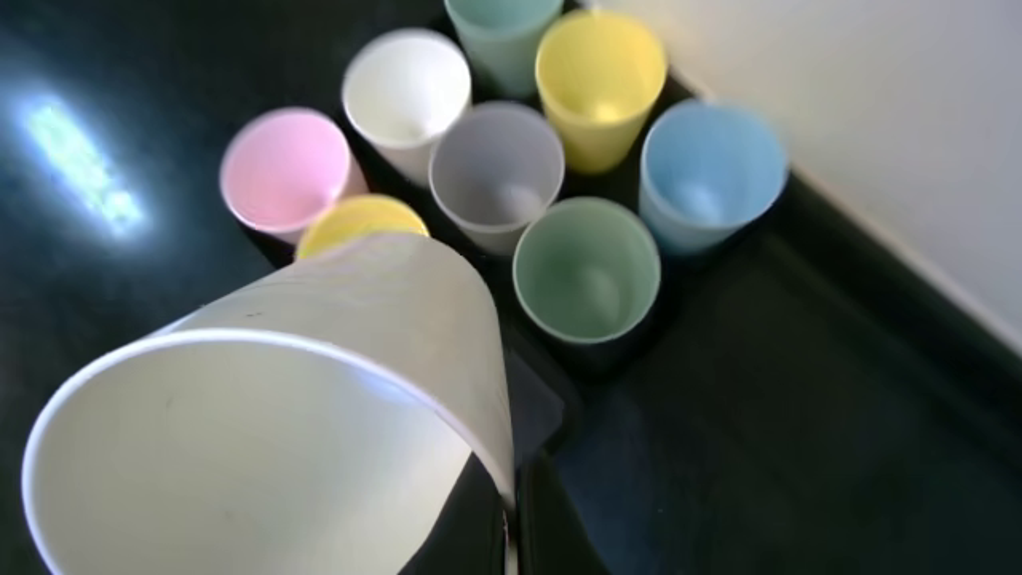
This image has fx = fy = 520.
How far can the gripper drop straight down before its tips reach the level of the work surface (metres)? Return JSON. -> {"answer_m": 0.243}
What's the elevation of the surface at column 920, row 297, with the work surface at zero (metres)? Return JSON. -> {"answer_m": 0.017}
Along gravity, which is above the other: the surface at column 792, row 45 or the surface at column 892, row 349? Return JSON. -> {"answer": "surface at column 792, row 45"}
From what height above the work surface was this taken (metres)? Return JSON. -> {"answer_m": 0.346}
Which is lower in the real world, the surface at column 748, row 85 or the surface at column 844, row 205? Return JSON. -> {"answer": "surface at column 844, row 205"}
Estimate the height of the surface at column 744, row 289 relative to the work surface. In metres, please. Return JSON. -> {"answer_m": 0.000}
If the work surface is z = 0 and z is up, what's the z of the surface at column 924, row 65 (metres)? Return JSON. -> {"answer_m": 0.130}
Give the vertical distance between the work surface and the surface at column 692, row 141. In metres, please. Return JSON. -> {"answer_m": 0.074}
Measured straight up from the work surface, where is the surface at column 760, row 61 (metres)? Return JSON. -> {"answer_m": 0.077}
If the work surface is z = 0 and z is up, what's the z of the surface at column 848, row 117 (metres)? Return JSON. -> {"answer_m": 0.082}
